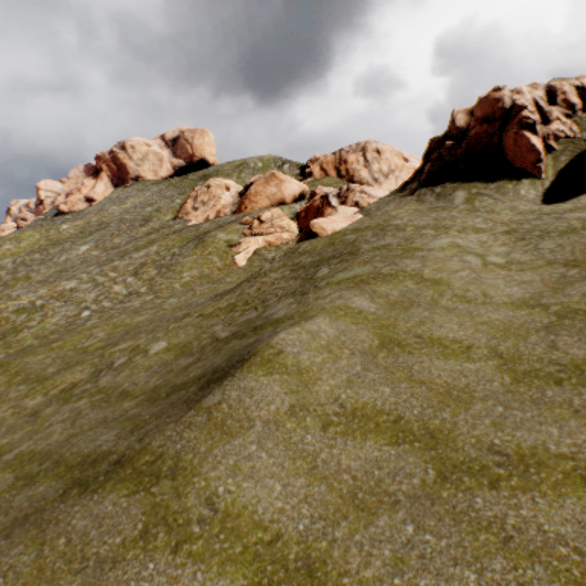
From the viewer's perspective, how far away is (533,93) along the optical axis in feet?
87.5

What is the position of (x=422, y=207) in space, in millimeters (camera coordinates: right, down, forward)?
(6742, -4540, 24917)

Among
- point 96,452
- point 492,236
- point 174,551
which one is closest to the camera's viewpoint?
point 174,551

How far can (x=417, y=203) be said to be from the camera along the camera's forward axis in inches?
1029

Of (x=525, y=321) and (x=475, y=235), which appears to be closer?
(x=525, y=321)

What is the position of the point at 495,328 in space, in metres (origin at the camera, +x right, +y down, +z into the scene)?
(4.83, 0.76, 11.79)

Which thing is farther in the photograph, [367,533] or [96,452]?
[96,452]

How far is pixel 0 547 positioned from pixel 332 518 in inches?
211

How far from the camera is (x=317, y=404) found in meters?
9.71

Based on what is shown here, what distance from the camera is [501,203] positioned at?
23033 mm

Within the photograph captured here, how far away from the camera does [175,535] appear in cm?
714

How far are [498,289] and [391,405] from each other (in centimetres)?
645

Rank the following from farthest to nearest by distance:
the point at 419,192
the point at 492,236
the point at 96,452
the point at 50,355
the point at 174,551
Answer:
the point at 419,192 > the point at 50,355 > the point at 492,236 > the point at 96,452 > the point at 174,551

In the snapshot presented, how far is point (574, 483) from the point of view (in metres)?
6.59

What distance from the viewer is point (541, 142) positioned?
24395mm

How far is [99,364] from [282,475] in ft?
49.1

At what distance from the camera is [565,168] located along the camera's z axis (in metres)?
23.3

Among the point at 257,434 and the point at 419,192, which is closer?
the point at 257,434

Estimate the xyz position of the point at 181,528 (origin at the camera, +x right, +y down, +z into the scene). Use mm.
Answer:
(-1532, 3196, 7224)

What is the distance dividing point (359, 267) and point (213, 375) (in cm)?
772

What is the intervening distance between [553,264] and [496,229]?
4.80 metres

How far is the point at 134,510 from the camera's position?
25.9 feet

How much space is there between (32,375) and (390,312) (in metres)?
17.2
